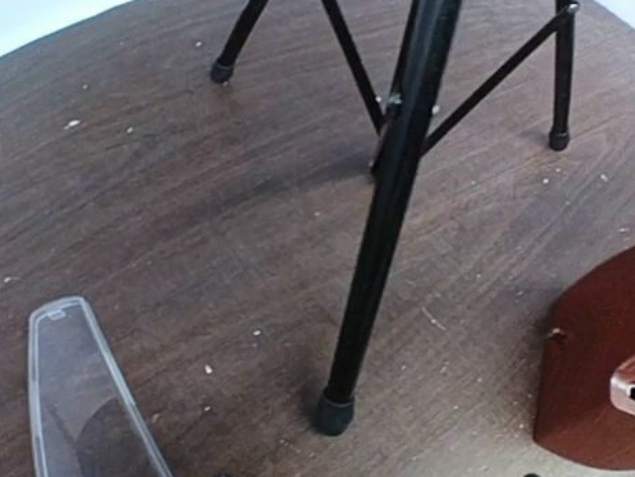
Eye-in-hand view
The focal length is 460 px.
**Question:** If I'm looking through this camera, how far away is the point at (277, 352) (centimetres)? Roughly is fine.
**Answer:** 25 centimetres

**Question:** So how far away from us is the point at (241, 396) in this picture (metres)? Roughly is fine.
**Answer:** 0.23 metres

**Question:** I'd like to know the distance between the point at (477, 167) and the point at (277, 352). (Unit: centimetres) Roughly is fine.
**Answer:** 20 centimetres

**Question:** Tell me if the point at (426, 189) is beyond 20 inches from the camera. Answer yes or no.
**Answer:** No

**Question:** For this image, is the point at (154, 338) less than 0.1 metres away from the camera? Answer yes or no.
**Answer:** No

